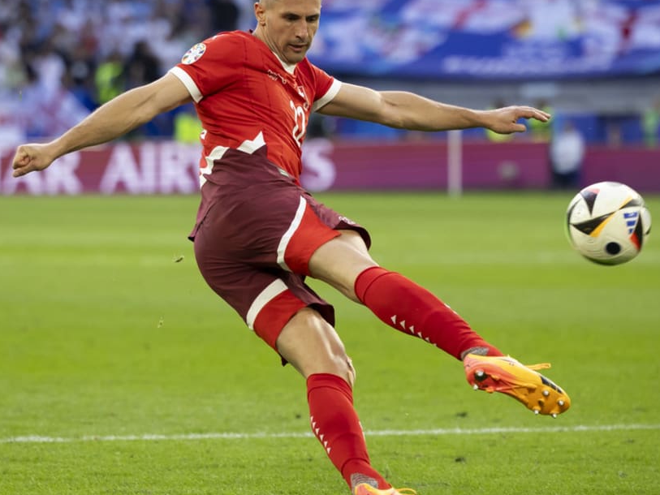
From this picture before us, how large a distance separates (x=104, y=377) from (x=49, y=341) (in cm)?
298

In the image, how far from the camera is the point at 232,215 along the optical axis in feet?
29.4

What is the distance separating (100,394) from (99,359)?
2495mm

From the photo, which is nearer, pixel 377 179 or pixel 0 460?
pixel 0 460

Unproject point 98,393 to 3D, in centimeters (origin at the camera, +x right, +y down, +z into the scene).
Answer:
(-130, 82, 1434)

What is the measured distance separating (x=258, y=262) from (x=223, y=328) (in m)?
11.1

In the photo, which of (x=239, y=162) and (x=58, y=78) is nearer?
(x=239, y=162)

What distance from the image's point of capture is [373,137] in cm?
6544

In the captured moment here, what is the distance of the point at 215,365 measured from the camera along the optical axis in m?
16.5

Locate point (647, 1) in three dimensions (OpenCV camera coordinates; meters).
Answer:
(8.42, -6.53, 67.52)

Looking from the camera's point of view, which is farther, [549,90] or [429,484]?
[549,90]

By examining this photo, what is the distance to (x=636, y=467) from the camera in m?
10.6

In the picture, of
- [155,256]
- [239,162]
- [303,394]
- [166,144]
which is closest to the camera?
[239,162]

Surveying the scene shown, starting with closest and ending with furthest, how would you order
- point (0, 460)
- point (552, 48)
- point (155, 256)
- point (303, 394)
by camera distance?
point (0, 460) → point (303, 394) → point (155, 256) → point (552, 48)

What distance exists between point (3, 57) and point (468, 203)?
16.3 metres

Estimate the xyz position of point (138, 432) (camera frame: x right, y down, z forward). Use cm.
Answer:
(-92, 88, 1217)

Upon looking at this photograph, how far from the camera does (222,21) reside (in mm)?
63950

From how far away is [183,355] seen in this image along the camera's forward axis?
56.5ft

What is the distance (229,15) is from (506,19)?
25.2 feet

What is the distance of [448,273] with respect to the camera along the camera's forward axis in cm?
2708

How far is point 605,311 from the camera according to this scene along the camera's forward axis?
21.8m

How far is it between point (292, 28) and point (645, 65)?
5511cm

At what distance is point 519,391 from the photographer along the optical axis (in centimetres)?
790
